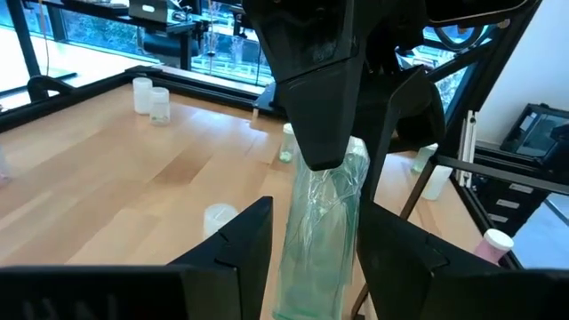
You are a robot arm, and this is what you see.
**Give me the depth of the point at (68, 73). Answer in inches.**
About 114.8 in.

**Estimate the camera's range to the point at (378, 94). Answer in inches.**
About 5.6 in.

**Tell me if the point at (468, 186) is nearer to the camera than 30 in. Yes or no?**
Yes.

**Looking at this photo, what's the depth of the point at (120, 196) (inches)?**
About 14.0 in.

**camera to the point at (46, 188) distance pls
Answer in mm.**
About 342 mm.

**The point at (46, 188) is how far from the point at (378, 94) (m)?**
About 0.395 m.

